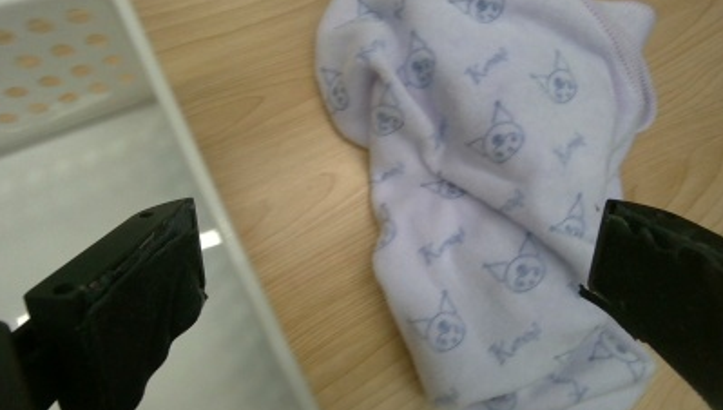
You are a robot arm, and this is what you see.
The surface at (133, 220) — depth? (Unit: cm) Approximately 7.6 centimeters
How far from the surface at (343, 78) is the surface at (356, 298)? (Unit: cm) Approximately 12.6 centimeters
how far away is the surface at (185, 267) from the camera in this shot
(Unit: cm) Approximately 8.0 centimeters
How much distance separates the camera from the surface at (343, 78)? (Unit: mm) Approximately 224 millimeters
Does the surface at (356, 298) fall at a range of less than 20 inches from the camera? Yes
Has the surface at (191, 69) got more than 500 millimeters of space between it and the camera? No
